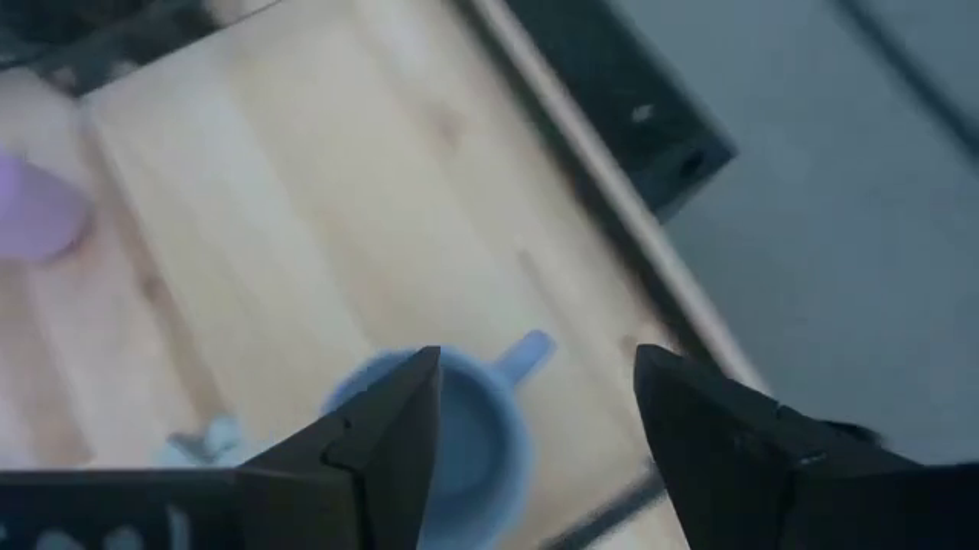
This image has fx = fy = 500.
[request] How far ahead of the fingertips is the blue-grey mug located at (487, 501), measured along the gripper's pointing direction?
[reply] 0.065 m
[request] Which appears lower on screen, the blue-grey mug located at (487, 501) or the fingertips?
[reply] the blue-grey mug located at (487, 501)
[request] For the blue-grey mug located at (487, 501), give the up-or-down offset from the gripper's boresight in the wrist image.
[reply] down 0.105 m
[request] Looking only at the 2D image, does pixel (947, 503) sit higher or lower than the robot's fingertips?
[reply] lower
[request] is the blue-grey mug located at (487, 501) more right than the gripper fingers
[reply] nope
